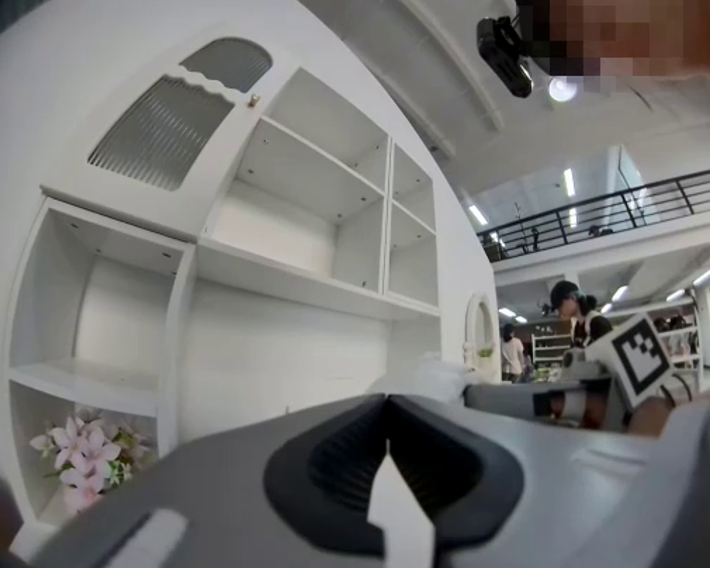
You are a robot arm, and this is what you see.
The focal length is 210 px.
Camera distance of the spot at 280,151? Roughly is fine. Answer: About 48 centimeters
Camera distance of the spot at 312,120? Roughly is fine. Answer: About 67 centimeters
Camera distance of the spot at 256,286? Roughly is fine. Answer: About 49 centimeters
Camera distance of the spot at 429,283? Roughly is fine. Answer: About 75 centimeters
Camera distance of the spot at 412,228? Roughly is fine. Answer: About 76 centimeters
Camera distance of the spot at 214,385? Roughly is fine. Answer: About 45 centimeters
